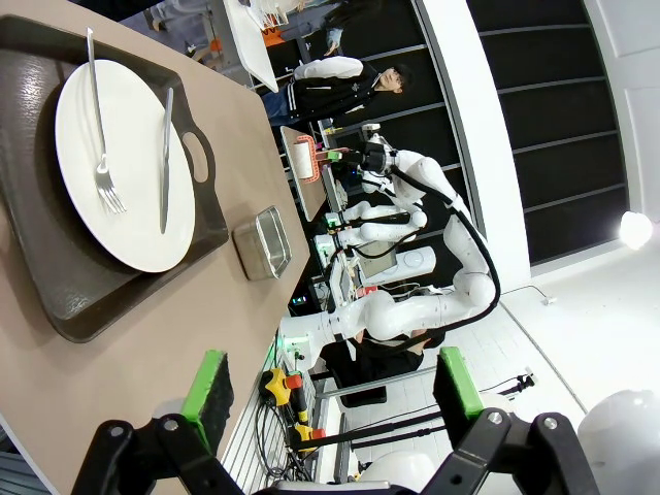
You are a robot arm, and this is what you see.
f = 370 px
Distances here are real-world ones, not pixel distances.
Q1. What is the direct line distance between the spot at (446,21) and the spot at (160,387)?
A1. approx. 16.1 ft

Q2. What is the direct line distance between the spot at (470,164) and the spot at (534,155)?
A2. approx. 3.0 ft

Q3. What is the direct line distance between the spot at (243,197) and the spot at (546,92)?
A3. approx. 15.7 ft

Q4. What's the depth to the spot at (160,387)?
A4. approx. 1.2 ft

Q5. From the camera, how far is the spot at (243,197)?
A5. approx. 2.6 ft

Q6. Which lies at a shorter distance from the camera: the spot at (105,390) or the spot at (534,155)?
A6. the spot at (105,390)

